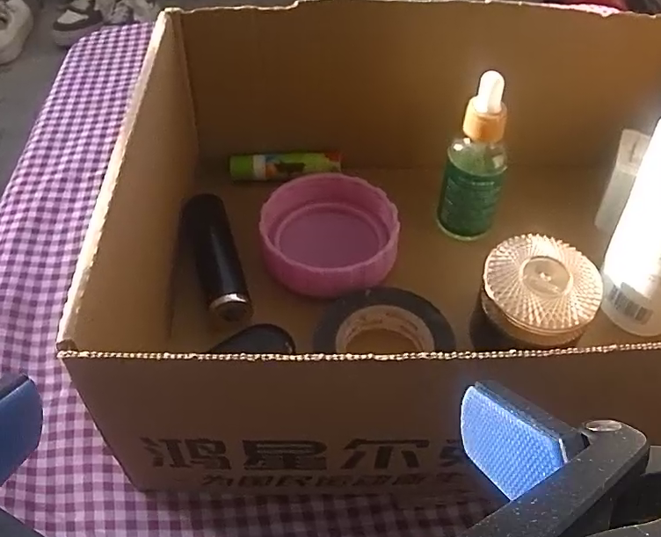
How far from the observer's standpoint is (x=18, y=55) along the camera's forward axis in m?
1.295

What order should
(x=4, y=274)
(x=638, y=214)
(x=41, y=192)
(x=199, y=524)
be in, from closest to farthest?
(x=199, y=524) → (x=638, y=214) → (x=4, y=274) → (x=41, y=192)

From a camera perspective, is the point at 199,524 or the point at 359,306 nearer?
the point at 199,524

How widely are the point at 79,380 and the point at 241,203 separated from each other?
0.187 m

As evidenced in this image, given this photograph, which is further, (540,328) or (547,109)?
(547,109)

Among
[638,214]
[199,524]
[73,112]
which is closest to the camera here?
[199,524]

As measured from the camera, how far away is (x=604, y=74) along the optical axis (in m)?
0.329

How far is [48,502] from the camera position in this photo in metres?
0.241

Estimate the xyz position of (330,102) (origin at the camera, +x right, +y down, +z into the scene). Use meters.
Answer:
(0.001, -0.087, 0.341)

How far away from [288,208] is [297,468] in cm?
14.5

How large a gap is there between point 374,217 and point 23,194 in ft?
0.678

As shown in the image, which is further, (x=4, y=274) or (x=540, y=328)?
(x=4, y=274)

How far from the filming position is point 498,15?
30.7cm

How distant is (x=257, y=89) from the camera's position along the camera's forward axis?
13.18 inches

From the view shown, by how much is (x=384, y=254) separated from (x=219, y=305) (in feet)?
0.256

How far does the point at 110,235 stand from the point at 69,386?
0.103 metres

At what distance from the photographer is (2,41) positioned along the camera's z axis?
124.6 cm

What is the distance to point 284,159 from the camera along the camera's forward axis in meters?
0.356

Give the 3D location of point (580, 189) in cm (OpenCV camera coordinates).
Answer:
(14.8, -4.4, 36.8)

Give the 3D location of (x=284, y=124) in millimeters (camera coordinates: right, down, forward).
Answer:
(-24, -78, 350)

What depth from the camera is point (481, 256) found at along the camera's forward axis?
33.1 centimetres

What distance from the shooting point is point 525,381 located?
183mm

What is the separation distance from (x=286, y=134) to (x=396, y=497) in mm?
201
